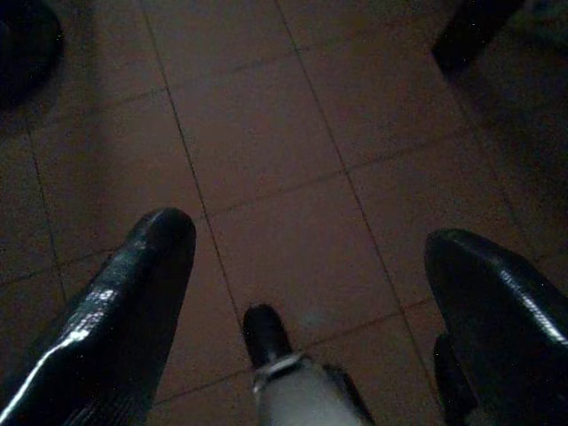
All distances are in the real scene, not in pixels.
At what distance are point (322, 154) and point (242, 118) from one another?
0.586 feet

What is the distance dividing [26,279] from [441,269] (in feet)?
2.511

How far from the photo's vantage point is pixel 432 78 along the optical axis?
782mm

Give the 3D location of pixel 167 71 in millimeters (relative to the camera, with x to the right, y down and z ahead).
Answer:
(-251, -293, 751)

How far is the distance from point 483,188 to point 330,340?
1.390ft

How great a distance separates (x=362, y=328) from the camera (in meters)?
0.643

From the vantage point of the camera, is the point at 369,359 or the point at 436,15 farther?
the point at 436,15

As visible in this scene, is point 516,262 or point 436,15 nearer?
point 516,262

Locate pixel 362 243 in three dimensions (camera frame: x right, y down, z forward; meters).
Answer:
(0.142, 0.060, 0.682)

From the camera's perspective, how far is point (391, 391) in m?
0.615

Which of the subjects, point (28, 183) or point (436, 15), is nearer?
point (28, 183)

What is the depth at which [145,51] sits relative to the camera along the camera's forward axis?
0.760m

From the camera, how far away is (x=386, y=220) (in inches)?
27.30

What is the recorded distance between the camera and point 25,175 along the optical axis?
2.283ft

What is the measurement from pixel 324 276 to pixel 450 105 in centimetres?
45.7

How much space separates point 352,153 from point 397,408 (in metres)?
0.469

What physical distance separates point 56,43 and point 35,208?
35.0 cm

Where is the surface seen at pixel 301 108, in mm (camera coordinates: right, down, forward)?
(29, -213, 746)

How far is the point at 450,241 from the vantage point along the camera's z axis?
0.090 meters

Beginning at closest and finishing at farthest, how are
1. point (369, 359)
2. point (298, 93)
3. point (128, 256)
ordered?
1. point (128, 256)
2. point (369, 359)
3. point (298, 93)

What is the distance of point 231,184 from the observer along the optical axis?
0.705m

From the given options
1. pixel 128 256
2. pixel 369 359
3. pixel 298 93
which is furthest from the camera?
pixel 298 93

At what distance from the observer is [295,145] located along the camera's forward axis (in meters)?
0.727
